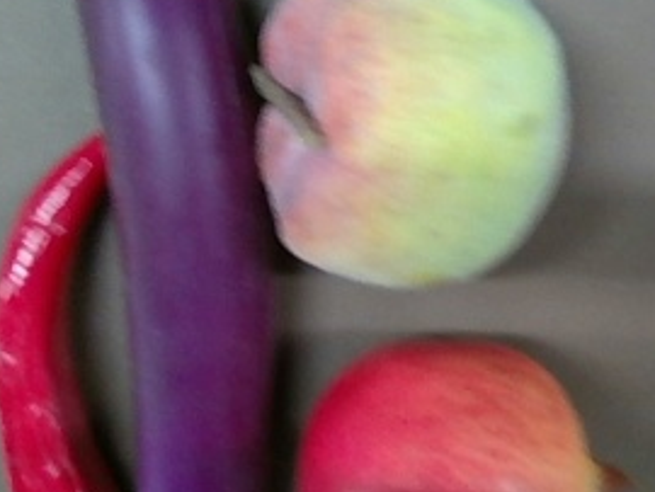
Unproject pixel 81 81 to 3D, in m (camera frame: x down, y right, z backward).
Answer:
(-0.046, -0.068, -0.279)

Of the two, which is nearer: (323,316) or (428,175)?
(428,175)

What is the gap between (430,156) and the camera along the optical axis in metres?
0.197

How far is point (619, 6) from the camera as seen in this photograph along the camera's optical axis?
0.250 metres

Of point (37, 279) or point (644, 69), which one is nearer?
point (644, 69)

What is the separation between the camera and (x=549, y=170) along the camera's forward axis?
211 millimetres

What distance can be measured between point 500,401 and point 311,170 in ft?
0.239

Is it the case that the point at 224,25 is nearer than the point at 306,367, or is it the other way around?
the point at 224,25

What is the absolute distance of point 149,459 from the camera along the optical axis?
26.4cm

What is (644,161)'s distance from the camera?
10.13 inches

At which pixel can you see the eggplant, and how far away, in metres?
(178, 250), 0.245 metres

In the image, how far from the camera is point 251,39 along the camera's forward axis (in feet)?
0.881

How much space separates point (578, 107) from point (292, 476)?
141 mm

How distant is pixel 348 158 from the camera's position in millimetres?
200

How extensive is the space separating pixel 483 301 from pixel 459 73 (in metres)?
0.097

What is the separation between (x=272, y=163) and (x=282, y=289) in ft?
0.202

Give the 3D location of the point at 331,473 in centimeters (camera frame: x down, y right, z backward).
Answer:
(5.5, 0.1, -22.9)

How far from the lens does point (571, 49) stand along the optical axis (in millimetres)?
255

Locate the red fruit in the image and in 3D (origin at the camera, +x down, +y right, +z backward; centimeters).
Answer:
[450, 481], at (5.5, 2.9, -21.6)
